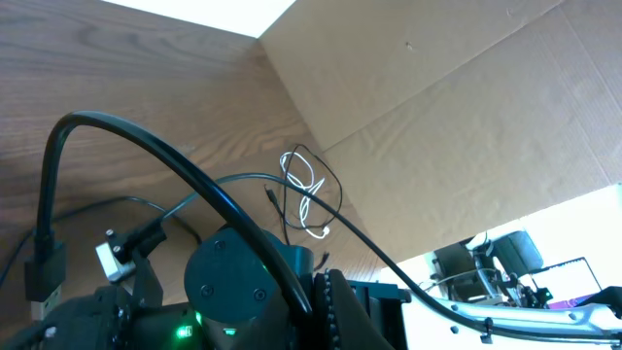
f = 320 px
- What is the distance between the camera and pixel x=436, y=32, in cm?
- 76.8 centimeters
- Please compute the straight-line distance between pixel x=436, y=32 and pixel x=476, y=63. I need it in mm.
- 122 millimeters
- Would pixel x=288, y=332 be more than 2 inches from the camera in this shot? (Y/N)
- Y
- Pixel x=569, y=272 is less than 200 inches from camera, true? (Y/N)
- Y
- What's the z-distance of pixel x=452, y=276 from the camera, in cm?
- 246.8 centimeters
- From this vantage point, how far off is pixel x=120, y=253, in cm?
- 24.7 centimeters
